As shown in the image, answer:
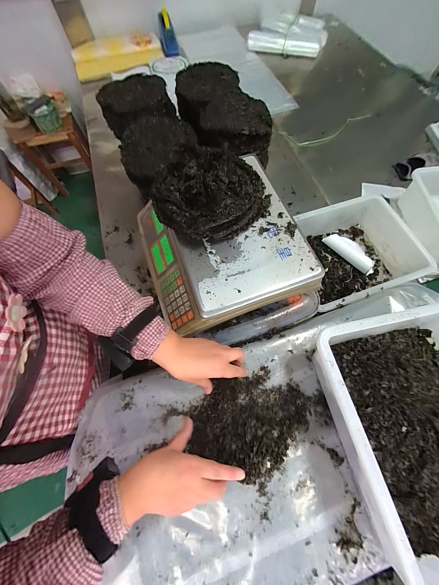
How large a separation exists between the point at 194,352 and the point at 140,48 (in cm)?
169.6

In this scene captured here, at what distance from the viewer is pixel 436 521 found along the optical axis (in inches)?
12.50

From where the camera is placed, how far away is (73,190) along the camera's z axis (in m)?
1.689

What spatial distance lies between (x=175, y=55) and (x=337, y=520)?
5.958ft

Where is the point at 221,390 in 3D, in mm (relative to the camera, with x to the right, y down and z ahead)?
(5, 185, 411)

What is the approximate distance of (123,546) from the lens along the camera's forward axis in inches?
12.81

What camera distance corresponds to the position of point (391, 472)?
1.045 feet

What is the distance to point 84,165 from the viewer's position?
1.572m

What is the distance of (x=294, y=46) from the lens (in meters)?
1.270

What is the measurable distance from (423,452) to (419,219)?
0.756 m

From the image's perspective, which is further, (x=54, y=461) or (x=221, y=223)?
(x=54, y=461)

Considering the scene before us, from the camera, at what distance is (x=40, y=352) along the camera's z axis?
331 mm

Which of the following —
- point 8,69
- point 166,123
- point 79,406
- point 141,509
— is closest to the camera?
point 141,509

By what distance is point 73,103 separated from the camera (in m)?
1.322

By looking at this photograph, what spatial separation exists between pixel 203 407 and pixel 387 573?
1.266ft

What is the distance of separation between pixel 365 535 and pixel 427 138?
1384 millimetres

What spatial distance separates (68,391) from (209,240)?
0.379 metres

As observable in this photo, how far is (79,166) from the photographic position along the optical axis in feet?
5.230

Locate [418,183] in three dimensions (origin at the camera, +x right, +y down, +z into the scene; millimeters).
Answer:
(657, -361, 720)

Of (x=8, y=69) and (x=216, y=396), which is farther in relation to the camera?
(x=8, y=69)

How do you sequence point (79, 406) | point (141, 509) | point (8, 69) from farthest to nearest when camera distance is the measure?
point (8, 69), point (79, 406), point (141, 509)

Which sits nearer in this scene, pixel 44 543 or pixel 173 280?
pixel 44 543

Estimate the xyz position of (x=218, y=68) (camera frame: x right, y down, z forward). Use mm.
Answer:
(-3, -744, 724)
